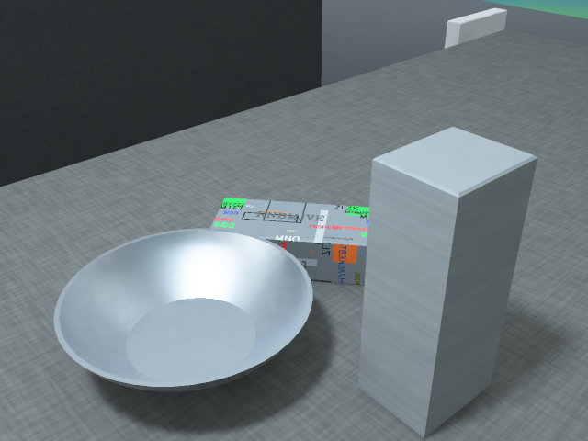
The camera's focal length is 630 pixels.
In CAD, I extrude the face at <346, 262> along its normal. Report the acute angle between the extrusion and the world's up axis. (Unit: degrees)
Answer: 90
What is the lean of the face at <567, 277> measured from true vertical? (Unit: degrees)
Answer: 90
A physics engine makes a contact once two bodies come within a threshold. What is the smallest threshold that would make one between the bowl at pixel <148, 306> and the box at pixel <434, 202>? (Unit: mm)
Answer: 20
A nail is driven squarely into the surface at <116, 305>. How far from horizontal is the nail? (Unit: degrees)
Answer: 48
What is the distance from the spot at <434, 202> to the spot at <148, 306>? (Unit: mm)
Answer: 144
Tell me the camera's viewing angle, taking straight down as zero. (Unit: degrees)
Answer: 59
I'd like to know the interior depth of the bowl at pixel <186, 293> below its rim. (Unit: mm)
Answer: 22
